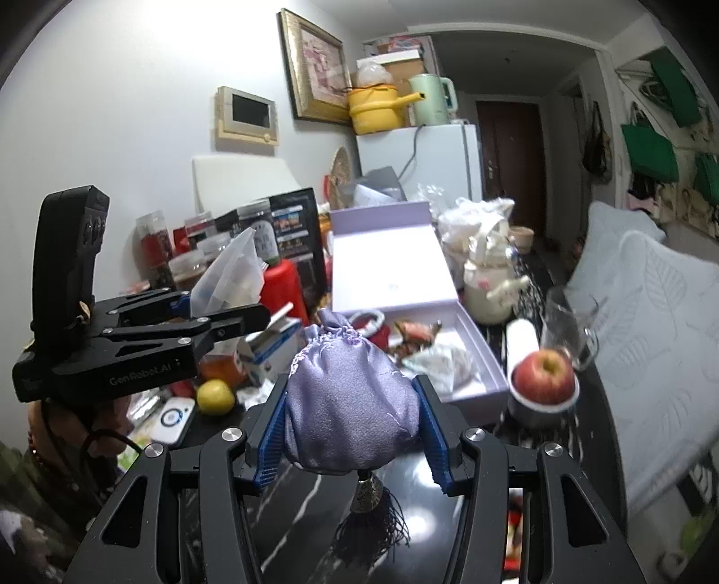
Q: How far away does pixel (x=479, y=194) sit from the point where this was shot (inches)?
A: Depth: 38.1 inches.
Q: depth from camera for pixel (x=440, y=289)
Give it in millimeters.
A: About 473 millimeters from the camera.
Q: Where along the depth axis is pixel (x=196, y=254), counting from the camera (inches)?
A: About 13.8 inches from the camera.
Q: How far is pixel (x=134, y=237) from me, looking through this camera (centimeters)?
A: 38.8 centimeters, roughly.
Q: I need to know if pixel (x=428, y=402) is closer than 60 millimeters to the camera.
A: No.
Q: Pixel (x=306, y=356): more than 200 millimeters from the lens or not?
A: No.
